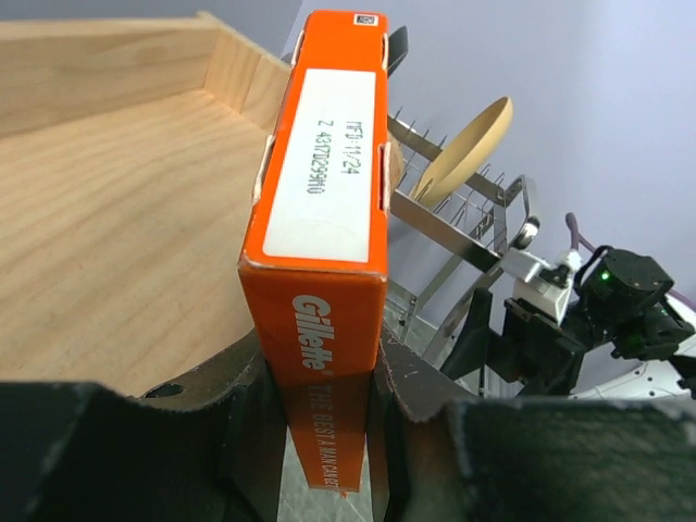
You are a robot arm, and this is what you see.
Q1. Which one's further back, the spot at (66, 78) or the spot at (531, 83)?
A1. The spot at (531, 83)

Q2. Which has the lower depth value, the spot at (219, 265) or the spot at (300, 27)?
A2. The spot at (219, 265)

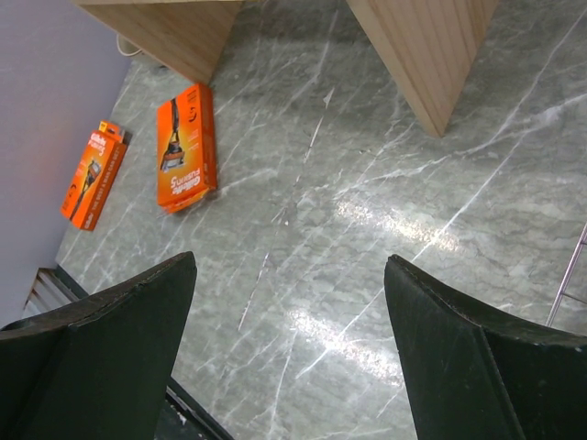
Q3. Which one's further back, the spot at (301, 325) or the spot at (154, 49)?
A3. The spot at (154, 49)

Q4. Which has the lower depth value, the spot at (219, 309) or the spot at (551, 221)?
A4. The spot at (551, 221)

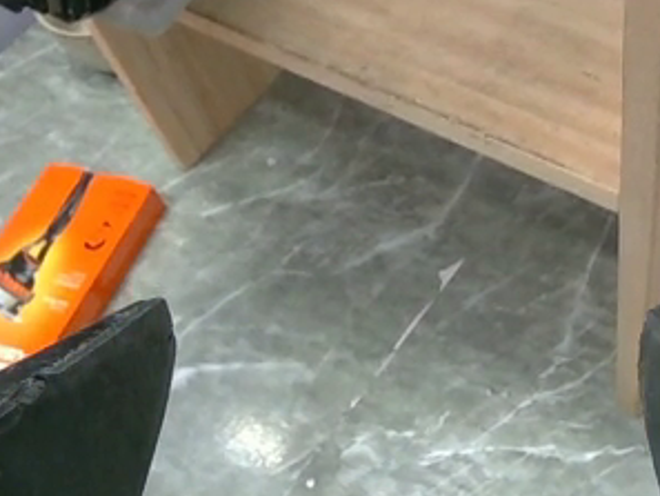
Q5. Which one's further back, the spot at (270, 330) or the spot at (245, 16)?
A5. The spot at (270, 330)

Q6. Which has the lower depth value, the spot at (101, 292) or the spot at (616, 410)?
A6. The spot at (616, 410)

